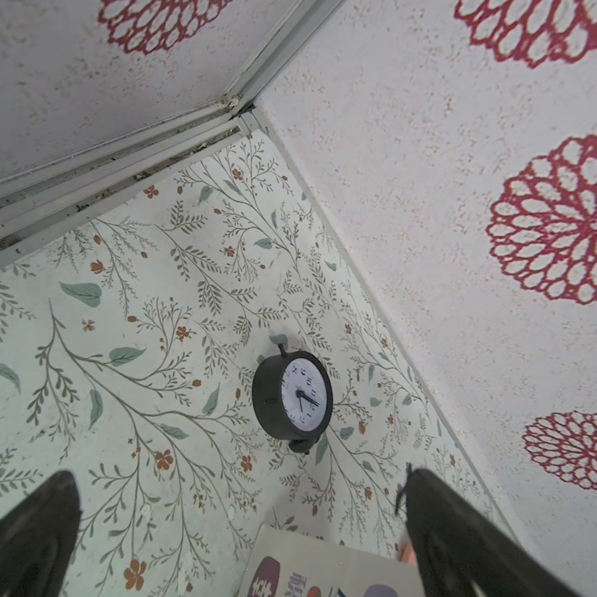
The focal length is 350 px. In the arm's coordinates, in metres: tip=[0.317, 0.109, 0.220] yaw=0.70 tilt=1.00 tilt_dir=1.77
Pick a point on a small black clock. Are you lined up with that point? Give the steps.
Small black clock: pixel (291, 383)
Spot straight below the gripper: (66, 457)
Offset right in the picture ~ 0.196 m
Offset up in the picture ~ 0.059 m
Picture right, in the arm's axes = (cos(yaw), sin(yaw)) = (cos(0.70), sin(0.70)) = (0.765, 0.644)
Picture up, in the arm's axes = (-sin(yaw), cos(yaw)) = (-0.644, 0.765)
Move = offset right * picture right + offset up * picture up = 0.196 * (0.765, 0.644) + 0.059 * (-0.644, 0.765) = (0.112, 0.171) m
Target = tip + move = (0.317, 0.109) + (0.112, 0.171) = (0.429, 0.280) m
Length of the move = sqrt(0.112**2 + 0.171**2) = 0.204 m
Lined up (within 0.02 m)? 0.204 >= 0.02, so no
